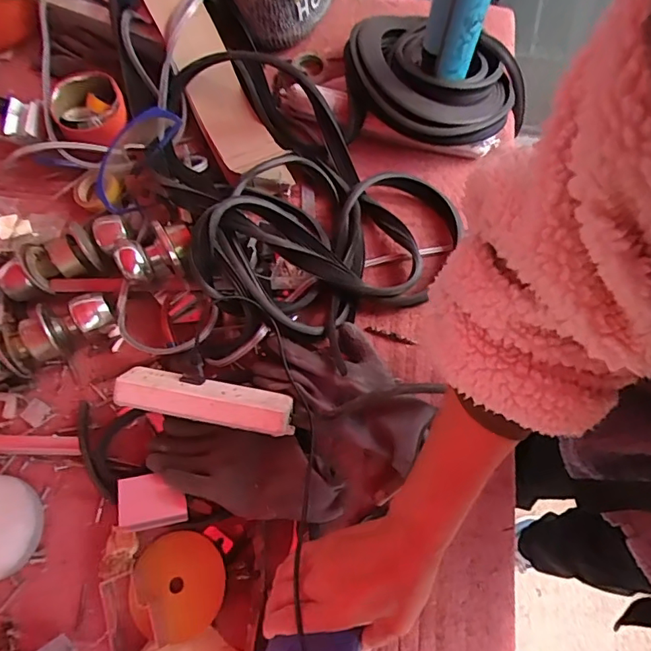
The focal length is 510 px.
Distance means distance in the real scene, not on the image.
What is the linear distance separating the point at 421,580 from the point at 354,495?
0.167 meters

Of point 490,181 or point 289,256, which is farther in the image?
point 289,256

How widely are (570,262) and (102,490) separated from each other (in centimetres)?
52.7

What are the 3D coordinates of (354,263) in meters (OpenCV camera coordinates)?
(0.038, -0.080, 0.652)

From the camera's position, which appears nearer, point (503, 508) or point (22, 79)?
point (503, 508)

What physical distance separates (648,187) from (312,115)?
602 mm

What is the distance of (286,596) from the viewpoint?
0.430 metres

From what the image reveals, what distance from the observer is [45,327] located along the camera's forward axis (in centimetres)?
58.4

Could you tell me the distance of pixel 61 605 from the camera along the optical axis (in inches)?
20.92

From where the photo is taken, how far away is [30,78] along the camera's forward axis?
2.552 feet

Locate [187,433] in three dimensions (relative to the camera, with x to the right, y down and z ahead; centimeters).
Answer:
(-15.4, 12.1, 57.1)

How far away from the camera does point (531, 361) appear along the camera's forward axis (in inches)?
12.69

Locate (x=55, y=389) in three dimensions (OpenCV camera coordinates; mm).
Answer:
(-326, 78, 614)

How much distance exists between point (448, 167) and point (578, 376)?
0.460 metres

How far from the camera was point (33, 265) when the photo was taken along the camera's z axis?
0.621 meters

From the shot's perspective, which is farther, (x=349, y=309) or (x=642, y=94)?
(x=349, y=309)

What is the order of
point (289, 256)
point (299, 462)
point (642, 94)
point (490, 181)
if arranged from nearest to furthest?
point (642, 94) → point (490, 181) → point (299, 462) → point (289, 256)

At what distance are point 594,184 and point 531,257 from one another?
58 millimetres

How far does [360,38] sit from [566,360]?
1.834 ft

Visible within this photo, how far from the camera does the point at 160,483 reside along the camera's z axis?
545 millimetres

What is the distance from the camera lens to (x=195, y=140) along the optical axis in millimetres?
743

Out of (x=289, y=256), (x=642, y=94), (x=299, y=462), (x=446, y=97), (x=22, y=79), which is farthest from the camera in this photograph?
(x=22, y=79)

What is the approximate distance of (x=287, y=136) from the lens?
729 mm
